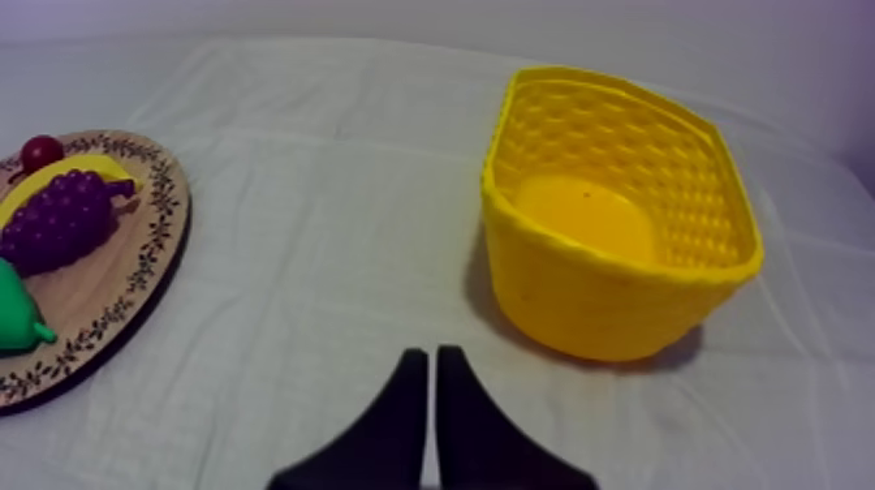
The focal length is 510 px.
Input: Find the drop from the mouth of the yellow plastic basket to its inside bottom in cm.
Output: Approx. 10.3 centimeters.
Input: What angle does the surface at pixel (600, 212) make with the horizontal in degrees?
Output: Approx. 2 deg.
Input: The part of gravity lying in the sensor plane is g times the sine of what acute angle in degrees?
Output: Approx. 44 deg.
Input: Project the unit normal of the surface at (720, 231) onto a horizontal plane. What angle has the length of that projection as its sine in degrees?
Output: Approx. 78 deg.
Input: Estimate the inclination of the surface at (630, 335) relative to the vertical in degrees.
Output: Approx. 7 deg.
